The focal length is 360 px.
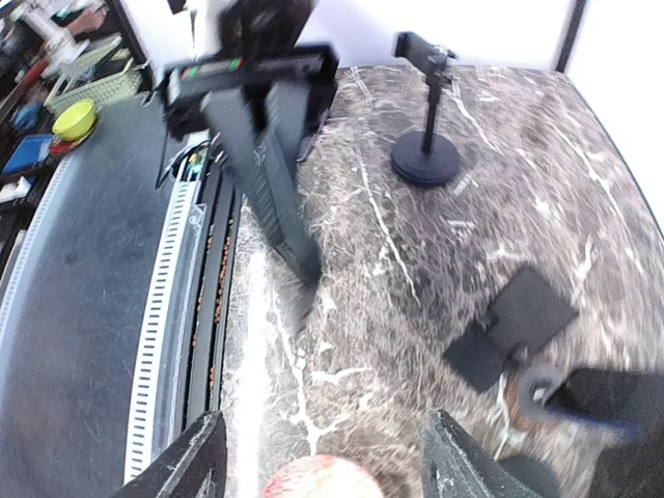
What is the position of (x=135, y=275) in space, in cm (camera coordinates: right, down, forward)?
(-28.0, 3.8, 48.3)

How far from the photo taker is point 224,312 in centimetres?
44.5

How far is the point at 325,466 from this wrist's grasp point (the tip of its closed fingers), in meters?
0.262

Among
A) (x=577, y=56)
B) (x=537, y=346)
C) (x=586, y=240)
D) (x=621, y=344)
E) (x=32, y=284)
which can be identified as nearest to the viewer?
(x=537, y=346)

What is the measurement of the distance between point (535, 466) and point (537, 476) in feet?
0.041

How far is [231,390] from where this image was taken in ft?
1.285

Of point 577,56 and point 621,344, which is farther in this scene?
point 577,56

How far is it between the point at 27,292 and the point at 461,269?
0.723m

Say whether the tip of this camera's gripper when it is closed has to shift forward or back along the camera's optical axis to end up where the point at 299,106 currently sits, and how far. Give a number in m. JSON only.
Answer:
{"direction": "forward", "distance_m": 0.074}

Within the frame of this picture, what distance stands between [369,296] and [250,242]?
0.601 feet

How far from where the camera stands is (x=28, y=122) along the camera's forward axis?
7.680ft

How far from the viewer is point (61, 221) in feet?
1.858

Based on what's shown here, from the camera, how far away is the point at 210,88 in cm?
15.7

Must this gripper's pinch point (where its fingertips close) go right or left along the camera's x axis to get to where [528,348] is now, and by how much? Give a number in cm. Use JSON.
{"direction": "right", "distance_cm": 18.3}

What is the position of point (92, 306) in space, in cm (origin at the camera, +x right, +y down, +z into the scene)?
(-35.2, 8.7, 46.4)

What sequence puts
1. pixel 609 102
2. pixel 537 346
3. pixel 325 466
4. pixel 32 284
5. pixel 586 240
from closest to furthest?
pixel 537 346
pixel 325 466
pixel 586 240
pixel 32 284
pixel 609 102

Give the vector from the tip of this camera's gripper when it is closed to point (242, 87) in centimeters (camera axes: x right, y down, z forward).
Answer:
(-4.0, -13.2, 6.8)

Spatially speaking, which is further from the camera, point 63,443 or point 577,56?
point 577,56

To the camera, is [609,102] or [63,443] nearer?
[63,443]

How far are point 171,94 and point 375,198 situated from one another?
38.3 cm

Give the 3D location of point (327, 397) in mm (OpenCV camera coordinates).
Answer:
(6, 166, 378)

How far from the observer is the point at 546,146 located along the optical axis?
53.1cm

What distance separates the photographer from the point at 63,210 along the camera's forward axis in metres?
0.581

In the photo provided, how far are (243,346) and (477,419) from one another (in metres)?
0.291

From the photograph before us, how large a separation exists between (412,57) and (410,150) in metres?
0.175

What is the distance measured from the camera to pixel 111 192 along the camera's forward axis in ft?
1.908

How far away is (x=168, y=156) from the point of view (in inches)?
23.92
